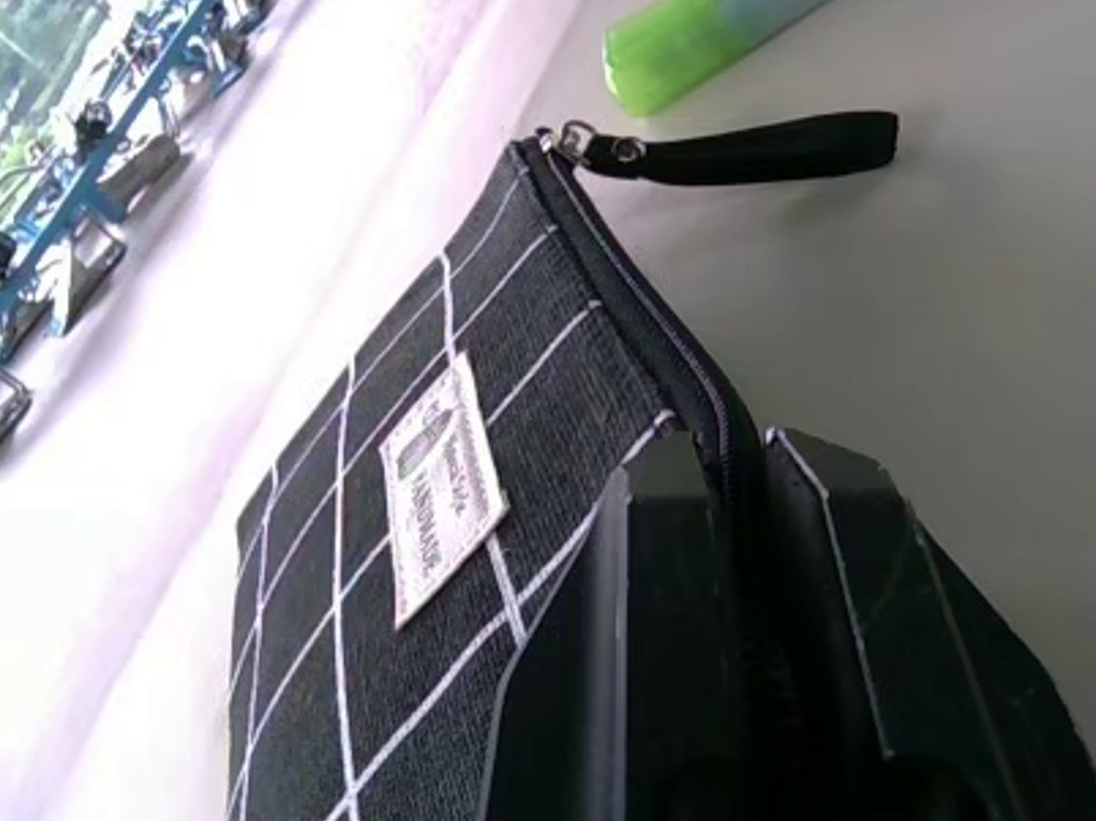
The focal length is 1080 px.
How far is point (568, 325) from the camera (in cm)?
15.9
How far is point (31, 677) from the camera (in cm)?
27.5
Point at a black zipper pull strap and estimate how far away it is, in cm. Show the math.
Pixel: (851, 140)
Edges: (566, 155), (896, 145)
Apparent size = √((896 − 566)² + (155 − 145)²) = 330 px
Real size ≈ 6.2 cm
Depth = focal length × real size / apparent size = 1080 × 6.2 / 330 = 20.3 cm
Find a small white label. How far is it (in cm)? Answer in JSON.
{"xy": [445, 495], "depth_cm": 16.3}
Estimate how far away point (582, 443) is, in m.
0.14
